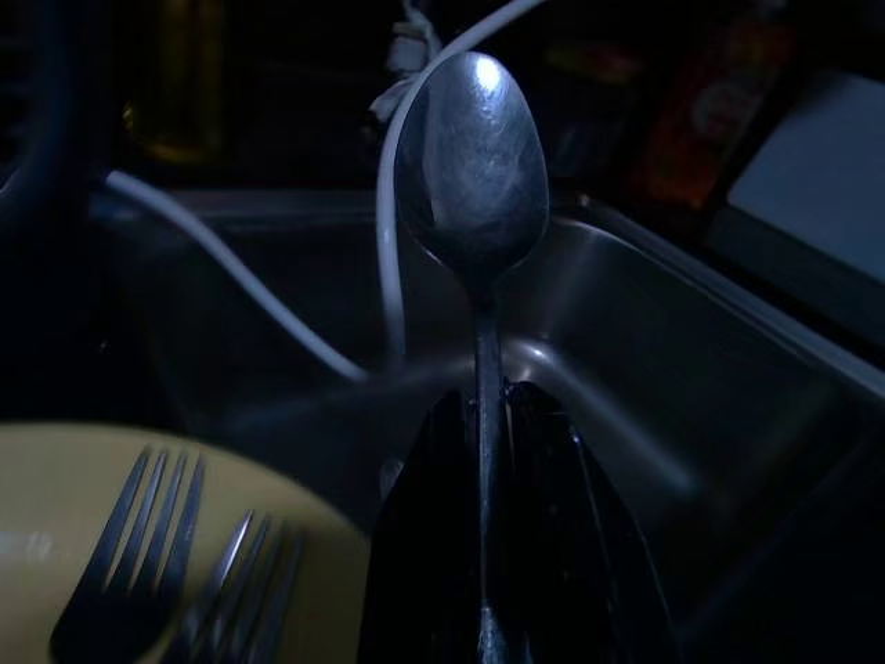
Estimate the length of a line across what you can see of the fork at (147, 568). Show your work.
True size ≈ 2.5 cm
Opposite edges: (96, 544), (181, 585)
Apparent size = √((181 - 96)² + (585 - 544)²) = 94 px
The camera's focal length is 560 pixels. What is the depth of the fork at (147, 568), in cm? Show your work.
Depth = focal length · true size / apparent size = 560 · 2.5 / 94 = 14.9 cm
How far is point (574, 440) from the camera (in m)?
0.086
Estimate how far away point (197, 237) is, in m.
0.366
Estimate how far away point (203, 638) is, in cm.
14.1
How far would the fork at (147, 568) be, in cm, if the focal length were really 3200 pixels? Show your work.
Depth = focal length · true size / apparent size = 3200 · 2.5 / 94 = 85.1 cm
